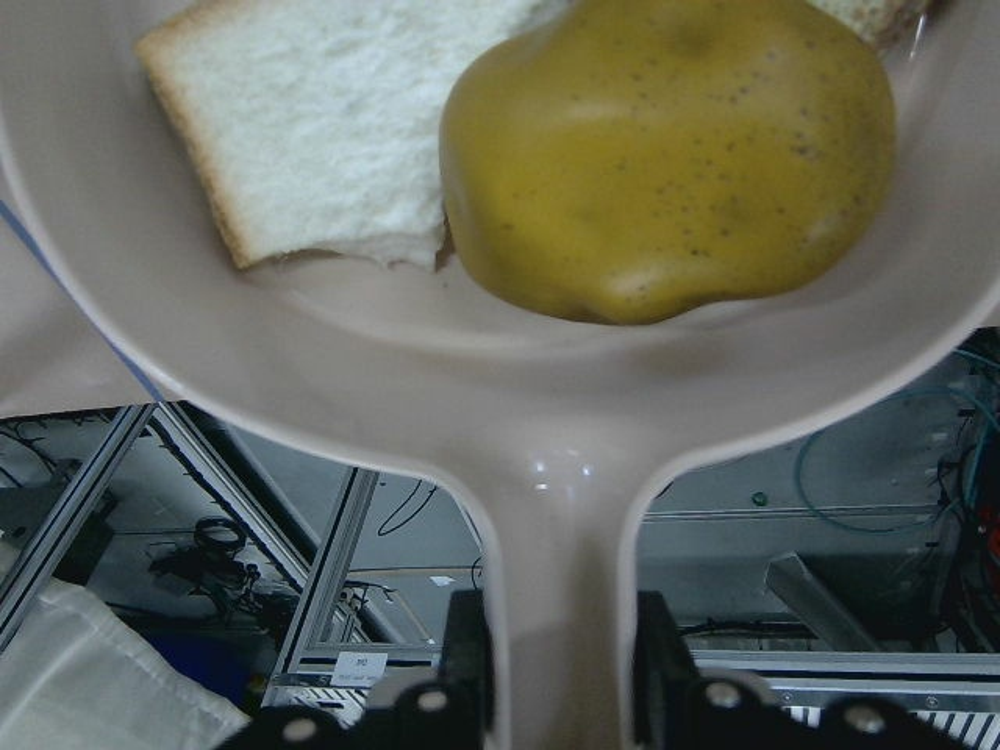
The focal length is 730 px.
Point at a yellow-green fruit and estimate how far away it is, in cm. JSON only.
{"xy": [653, 160], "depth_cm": 14.6}
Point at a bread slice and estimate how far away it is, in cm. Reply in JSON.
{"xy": [303, 105], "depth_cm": 18.8}
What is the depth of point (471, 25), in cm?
17.9
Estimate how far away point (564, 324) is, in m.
0.198
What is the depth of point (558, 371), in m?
0.191
